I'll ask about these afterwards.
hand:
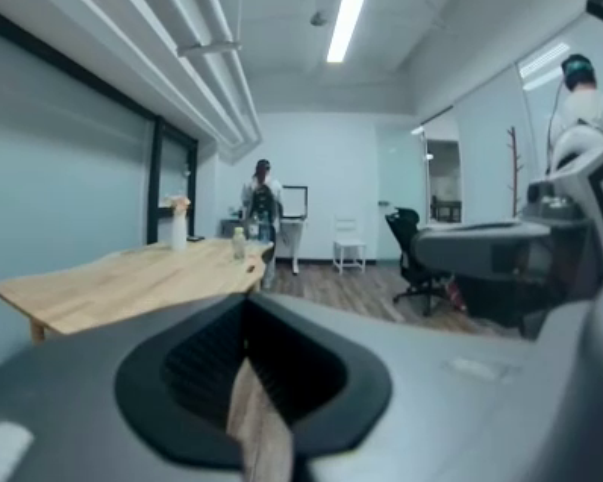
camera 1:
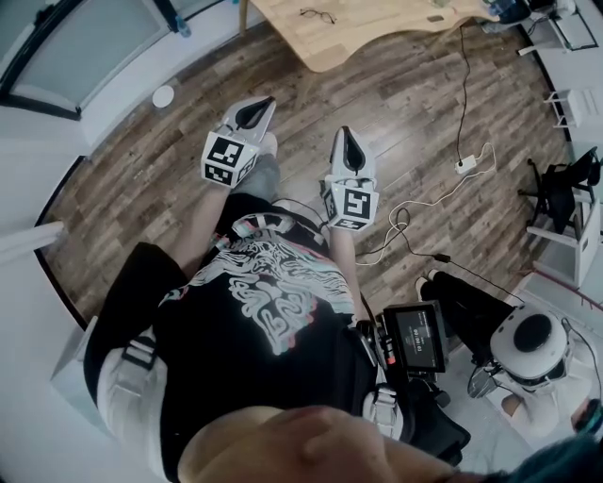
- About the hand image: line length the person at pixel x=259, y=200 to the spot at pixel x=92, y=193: 1.70 m
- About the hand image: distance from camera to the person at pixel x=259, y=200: 2.49 m
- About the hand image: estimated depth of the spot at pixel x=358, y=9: 1.53 m
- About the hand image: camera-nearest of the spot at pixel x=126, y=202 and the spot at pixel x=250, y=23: the spot at pixel x=126, y=202
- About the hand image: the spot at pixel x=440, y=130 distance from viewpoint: 3.55 m
